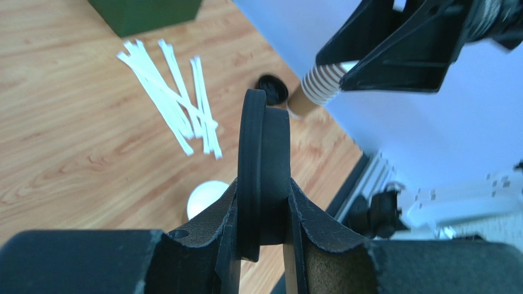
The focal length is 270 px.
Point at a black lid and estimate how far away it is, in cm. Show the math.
Position in the image: (269, 84)
Endpoints: (263, 75), (281, 103)
Apparent size = √((281 - 263)² + (103 - 75)²) = 33 px
True size ≈ 8.5 cm
Depth = focal length · true size / apparent size = 270 · 8.5 / 33 = 69.5 cm
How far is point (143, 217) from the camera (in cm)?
42.3
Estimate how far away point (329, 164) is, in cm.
70.7
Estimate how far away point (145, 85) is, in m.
0.526
